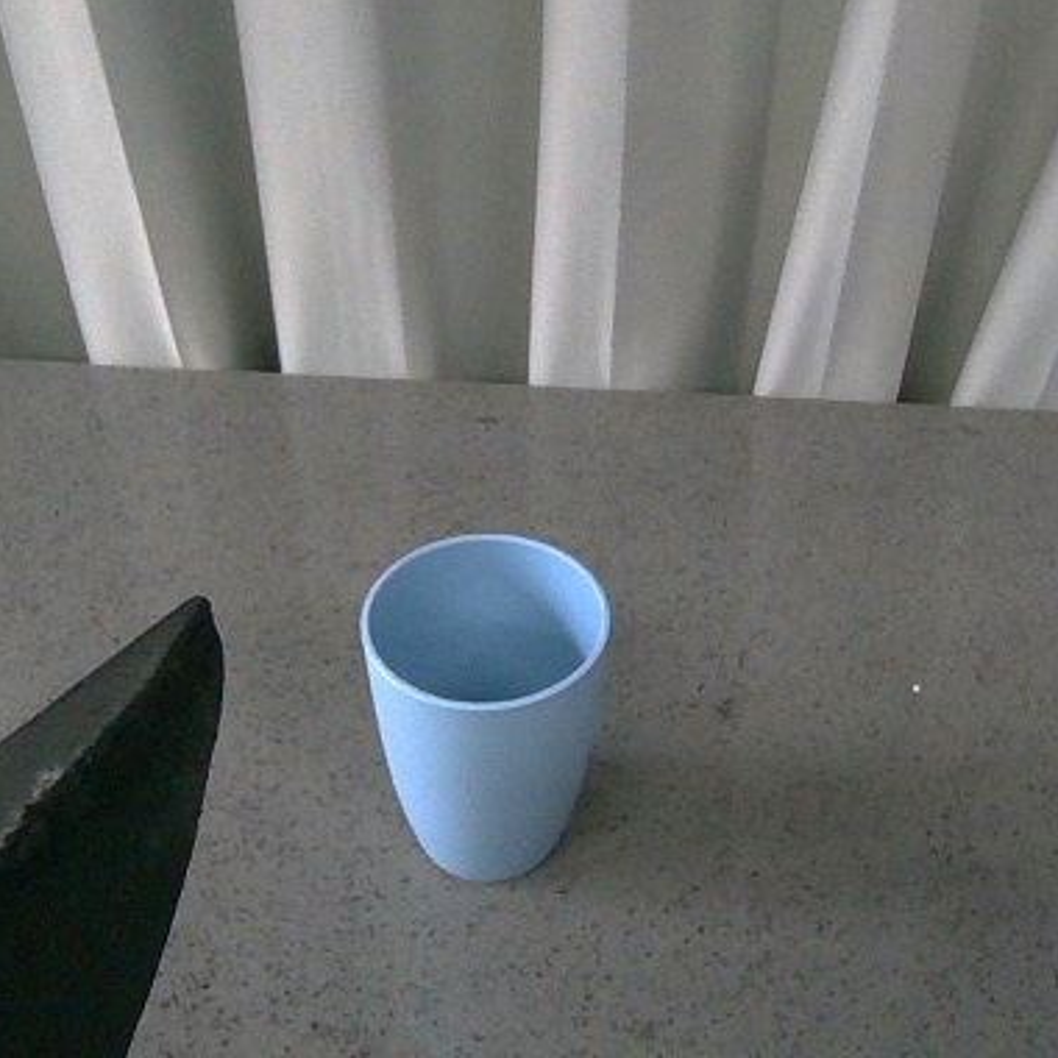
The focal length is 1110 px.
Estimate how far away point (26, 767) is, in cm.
7.5
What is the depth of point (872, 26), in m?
0.517
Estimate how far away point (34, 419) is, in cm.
63.6
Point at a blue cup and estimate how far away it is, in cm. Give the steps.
Position in the image: (488, 625)
Opposite edges: (485, 535), (485, 881)
Size in pixels = 881 - 535 = 346 px
True size ≈ 11.8 cm
Depth = focal length * true size / size in pixels = 1110 * 11.8 / 346 = 37.9 cm
